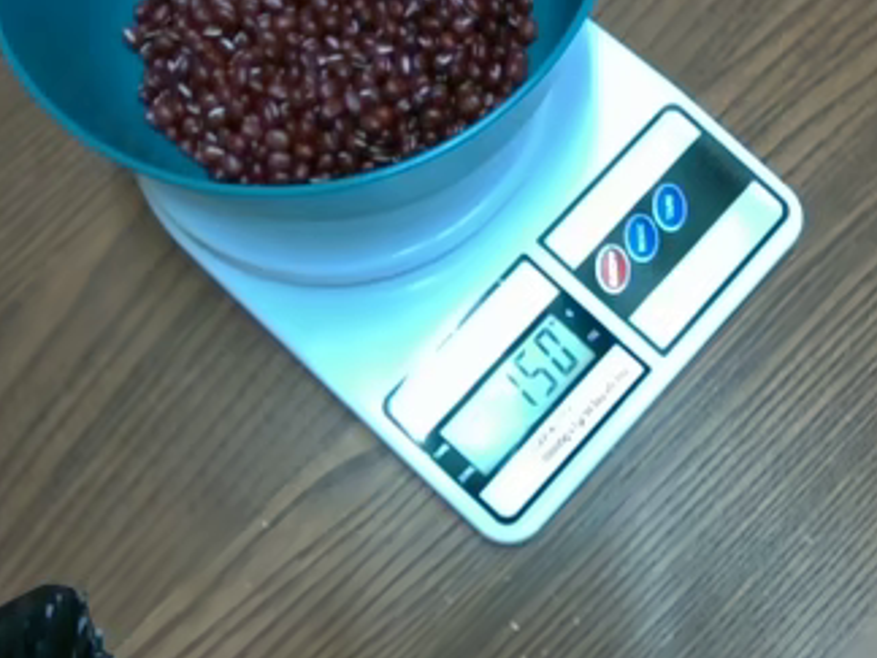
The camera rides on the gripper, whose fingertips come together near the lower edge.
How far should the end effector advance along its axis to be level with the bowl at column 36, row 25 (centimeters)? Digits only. 18.3
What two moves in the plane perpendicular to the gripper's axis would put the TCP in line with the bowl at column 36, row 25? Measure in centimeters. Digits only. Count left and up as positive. [13.6, 4.1]
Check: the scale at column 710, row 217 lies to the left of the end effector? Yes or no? No.
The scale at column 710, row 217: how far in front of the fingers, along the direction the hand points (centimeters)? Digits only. 20.6
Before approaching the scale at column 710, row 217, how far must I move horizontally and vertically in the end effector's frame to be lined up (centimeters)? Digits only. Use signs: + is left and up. [-6.1, -2.3]
